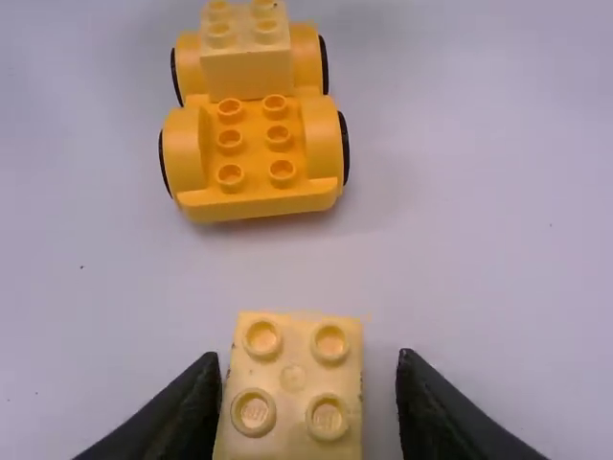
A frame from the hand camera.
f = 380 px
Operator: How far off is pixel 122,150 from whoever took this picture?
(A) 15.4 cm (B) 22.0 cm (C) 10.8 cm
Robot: A
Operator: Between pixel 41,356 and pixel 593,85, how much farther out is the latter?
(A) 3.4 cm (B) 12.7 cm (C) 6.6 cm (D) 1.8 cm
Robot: C
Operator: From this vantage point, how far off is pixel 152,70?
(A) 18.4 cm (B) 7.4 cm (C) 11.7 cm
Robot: A
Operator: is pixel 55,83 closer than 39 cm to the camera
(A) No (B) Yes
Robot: B
